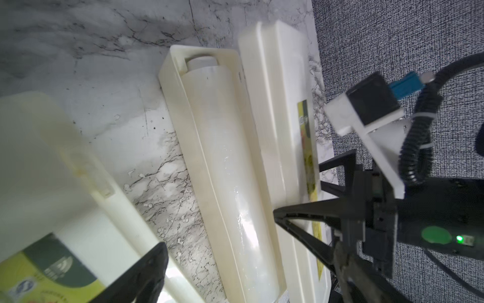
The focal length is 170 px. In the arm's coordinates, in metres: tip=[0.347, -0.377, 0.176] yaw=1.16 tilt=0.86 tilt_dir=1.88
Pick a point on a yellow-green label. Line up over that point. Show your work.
Yellow-green label: at (61, 278)
Going straight down, the gripper lands at: (165, 202)
Offset right in the picture ≈ -0.079 m
Offset up in the picture ≈ -0.016 m
Picture right, in the arm's axes = (cos(yaw), sin(yaw)) = (cos(1.16), sin(1.16)) = (0.399, 0.917)
Picture up, in the arm's axes = (-sin(yaw), cos(yaw)) = (-0.917, 0.399)
Move = offset right · picture right + offset up · picture up = -0.079 · (0.399, 0.917) + (-0.016) · (-0.917, 0.399) = (-0.017, -0.079) m
Target = tip + move = (0.347, -0.377) + (-0.017, -0.079) = (0.330, -0.456) m
Length of the move = √((-0.017)² + (-0.079)²) = 0.081 m
Lined up before moving (within 0.02 m)? 0.081 ≥ 0.02, so no
